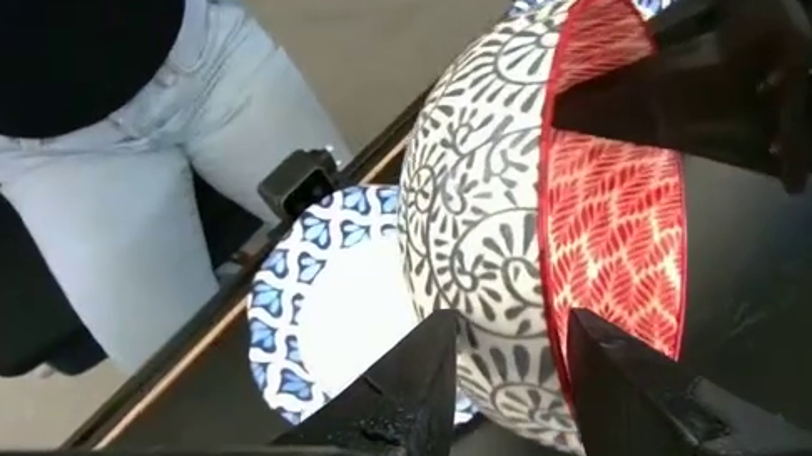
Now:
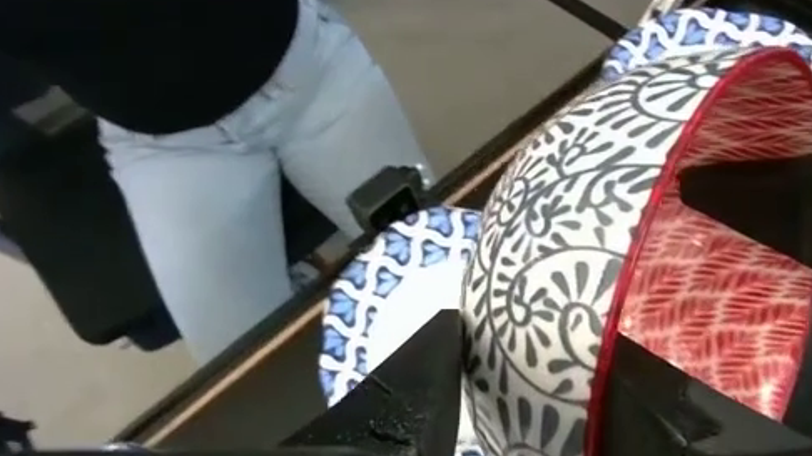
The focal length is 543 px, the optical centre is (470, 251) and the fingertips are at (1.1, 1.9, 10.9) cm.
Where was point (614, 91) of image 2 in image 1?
[475, 65]
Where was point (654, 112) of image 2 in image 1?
[517, 79]
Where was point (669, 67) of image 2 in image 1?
[514, 31]
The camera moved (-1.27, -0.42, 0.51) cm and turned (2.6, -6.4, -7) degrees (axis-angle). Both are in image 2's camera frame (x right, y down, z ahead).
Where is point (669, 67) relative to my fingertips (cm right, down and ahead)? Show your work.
In image 1: (514, 31)
Lens distortion: small
With the camera's turn undone = (514, 31) rotated by (-2.6, 6.4, 7) degrees = (600, 66)
Parallax in x = 600 − 669 = -69 px
Pixels from centre = 600 − 470 = 130 px
Depth = (focal length × move right − pixels from centre × move ahead) ÷ parallax = (543 × (-1.27) − 130 × 0.51) ÷ (-69) = (-689.61 − 66.3) ÷ (-69) = -755.91 ÷ (-69) = 11.0 cm
Right of the camera = (x − centre x) × depth ÷ focal length = (669 − 470) × 11.0 ÷ 543 = 4.0 cm
Down from the camera = (y − centre y) × depth ÷ focal length = (67 − 251) × 11.0 ÷ 543 = -3.7 cm
From the fingertips = (right, down, depth) − fingertips = (4.0, -3.7, 11.0) − (1.1, 1.9, 10.9) = (2.9, -5.6, 0.1) cm
Is that point where the fingertips would close? no
